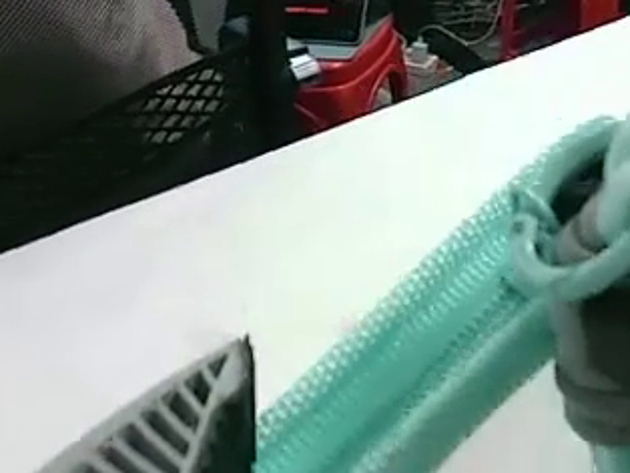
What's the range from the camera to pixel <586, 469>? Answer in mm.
371 millimetres
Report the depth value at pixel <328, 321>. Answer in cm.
46.6 centimetres
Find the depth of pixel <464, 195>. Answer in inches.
21.3 inches
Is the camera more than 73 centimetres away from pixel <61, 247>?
no
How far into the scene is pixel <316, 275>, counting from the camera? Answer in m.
0.498 metres
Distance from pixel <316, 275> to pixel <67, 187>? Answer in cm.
44.5 centimetres
